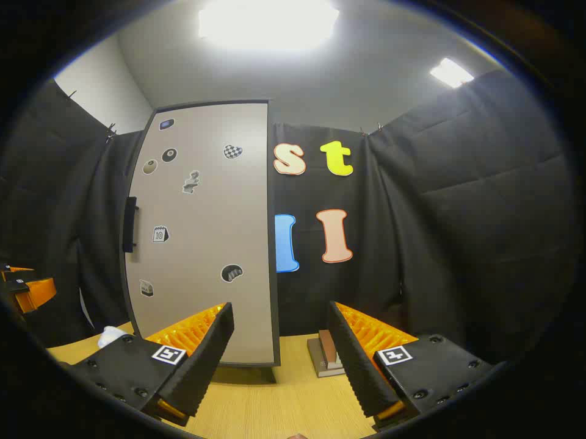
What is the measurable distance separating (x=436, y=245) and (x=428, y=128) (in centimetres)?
61.6

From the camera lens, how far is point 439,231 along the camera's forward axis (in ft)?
2.157

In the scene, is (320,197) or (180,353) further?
(320,197)

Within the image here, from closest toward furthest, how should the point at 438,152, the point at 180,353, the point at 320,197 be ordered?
the point at 180,353, the point at 438,152, the point at 320,197

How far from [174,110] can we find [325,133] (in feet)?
3.087

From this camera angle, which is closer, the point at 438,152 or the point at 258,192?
the point at 258,192

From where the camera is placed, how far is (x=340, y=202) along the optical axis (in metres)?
1.027

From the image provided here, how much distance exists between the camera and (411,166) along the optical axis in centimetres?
79.0

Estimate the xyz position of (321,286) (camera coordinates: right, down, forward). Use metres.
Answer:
(0.151, 0.387, 0.933)

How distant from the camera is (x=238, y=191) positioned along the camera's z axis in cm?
40.7

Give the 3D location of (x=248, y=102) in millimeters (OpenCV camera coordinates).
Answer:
(-126, -395, 470)

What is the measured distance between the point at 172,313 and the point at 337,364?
19.51 inches

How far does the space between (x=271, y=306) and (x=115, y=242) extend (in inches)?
37.52

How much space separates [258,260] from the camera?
1.264ft

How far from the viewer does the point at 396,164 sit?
2.885 feet

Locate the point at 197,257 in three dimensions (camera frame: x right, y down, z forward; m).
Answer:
(-0.199, 0.090, 0.368)

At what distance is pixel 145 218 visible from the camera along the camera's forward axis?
1.188 ft

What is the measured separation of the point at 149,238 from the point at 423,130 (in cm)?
115.9

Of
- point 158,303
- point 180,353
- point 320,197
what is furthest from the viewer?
point 320,197

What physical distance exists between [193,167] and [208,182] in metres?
0.063

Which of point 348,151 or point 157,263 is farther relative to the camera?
point 348,151

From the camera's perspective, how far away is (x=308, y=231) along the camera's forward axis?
3.223 feet

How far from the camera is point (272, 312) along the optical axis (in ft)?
1.207
